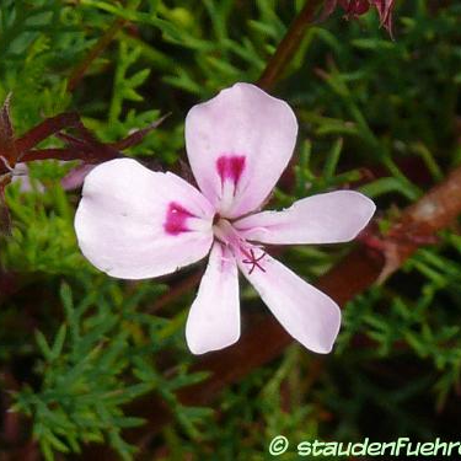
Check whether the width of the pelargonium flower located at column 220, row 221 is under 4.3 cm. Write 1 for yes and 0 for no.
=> 1
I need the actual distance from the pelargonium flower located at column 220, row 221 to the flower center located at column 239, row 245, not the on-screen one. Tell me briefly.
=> Just about 0.4 cm.
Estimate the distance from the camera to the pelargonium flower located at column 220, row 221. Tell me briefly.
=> Its depth is about 17.5 cm.
